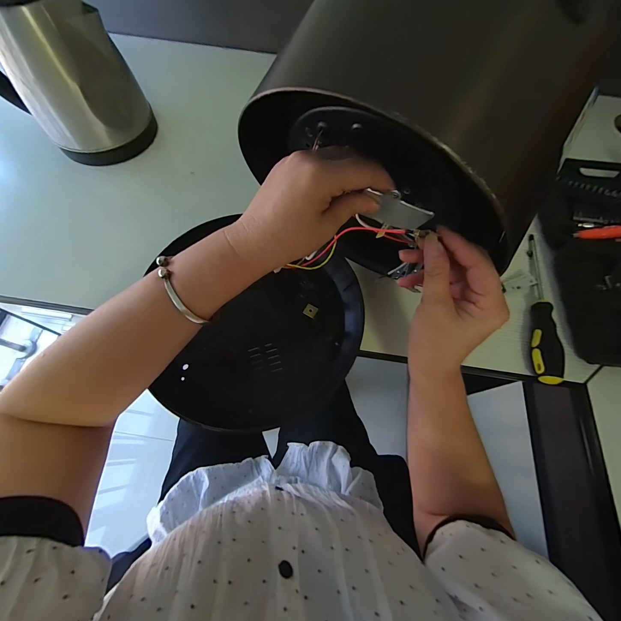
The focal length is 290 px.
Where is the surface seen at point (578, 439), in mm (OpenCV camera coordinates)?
(323, 155, 355)

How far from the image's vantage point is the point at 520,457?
48.4cm

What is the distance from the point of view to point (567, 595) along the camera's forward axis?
21.9 centimetres

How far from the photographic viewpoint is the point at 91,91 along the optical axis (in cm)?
38.8

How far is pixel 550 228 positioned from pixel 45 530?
0.638 meters

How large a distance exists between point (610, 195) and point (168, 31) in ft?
3.550

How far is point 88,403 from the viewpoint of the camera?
0.695ft

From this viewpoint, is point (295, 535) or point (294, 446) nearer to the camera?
point (295, 535)

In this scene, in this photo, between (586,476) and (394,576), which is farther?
(586,476)

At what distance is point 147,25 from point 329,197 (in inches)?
38.59

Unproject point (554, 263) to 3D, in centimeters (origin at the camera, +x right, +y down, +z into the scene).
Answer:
(34.6, -6.6, 41.8)

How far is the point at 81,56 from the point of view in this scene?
14.41 inches

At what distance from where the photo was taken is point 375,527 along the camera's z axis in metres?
0.268

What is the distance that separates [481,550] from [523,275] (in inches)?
13.14

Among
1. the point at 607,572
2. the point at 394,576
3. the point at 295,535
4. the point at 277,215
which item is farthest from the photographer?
the point at 607,572

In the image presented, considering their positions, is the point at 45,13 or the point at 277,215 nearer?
the point at 277,215

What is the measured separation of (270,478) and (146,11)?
44.03 inches

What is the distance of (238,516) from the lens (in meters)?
0.246

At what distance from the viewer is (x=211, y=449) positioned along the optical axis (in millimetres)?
500

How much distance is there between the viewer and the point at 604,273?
404 mm

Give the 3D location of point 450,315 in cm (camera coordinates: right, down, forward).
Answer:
(10.8, 0.4, 22.7)

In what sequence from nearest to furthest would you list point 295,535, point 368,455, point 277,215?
1. point 277,215
2. point 295,535
3. point 368,455

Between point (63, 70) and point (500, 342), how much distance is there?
0.675 meters
